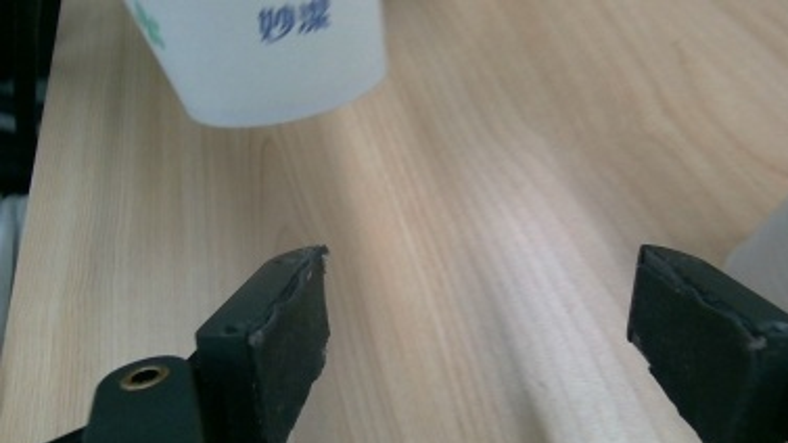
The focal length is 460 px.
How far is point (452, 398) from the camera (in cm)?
16.7
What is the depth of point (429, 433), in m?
0.16
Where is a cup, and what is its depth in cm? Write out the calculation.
Pixel: (268, 61)
Opposite edges: (161, 63), (385, 63)
Size in pixels = 385 − 161 = 224 px
Actual size ≈ 4.9 cm
Distance from the camera = focal length × actual size / size in pixels = 460 × 4.9 / 224 = 10.1 cm
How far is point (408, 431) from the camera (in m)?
0.16
